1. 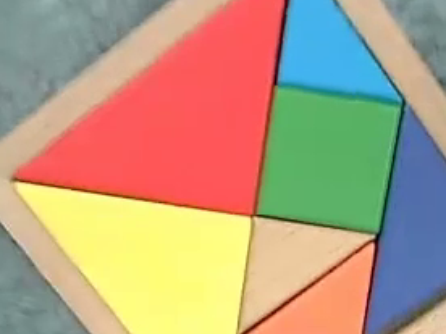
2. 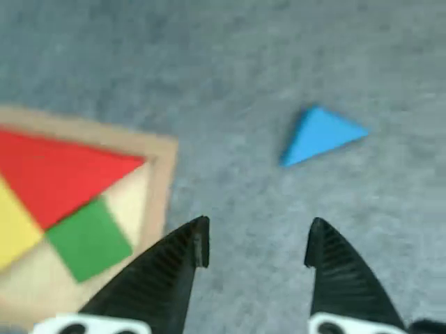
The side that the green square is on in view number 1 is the right.
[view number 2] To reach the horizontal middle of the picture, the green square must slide right.
